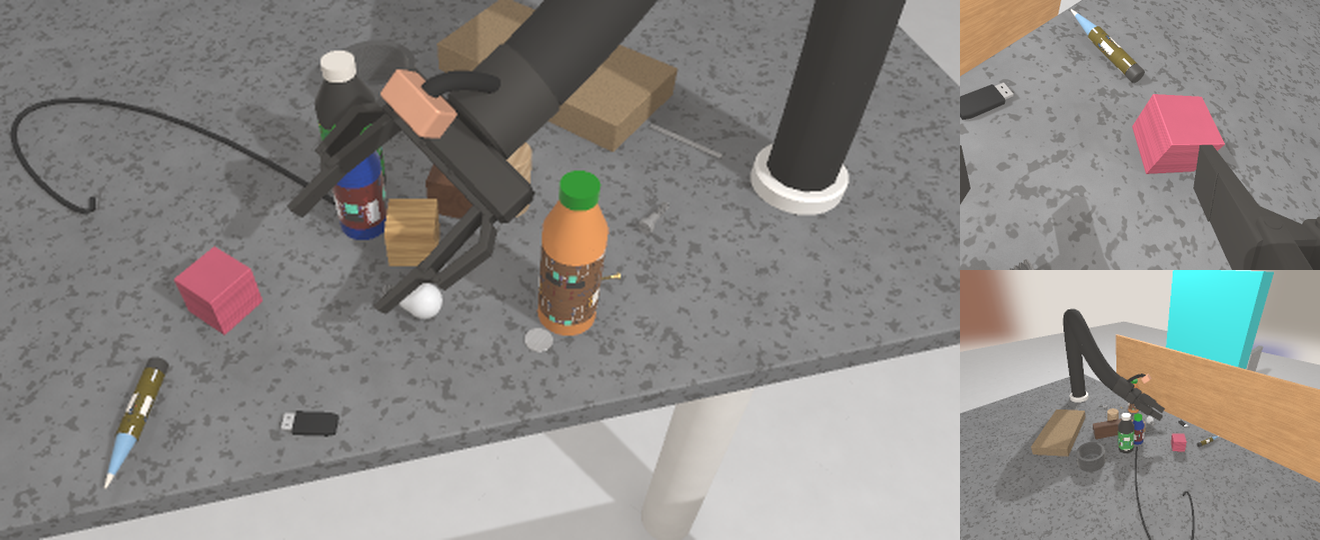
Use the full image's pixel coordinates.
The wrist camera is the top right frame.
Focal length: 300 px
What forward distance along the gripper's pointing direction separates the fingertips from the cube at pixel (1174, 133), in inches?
Approximately 2.9 in.
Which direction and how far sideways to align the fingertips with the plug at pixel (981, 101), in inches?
3.3 in to the left.
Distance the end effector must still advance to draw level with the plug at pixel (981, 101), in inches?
Approximately 3.8 in.
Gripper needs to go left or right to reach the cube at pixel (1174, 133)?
Right.
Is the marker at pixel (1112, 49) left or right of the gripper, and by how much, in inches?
0.7 in to the right.
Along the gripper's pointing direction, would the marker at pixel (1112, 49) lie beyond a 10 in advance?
No.
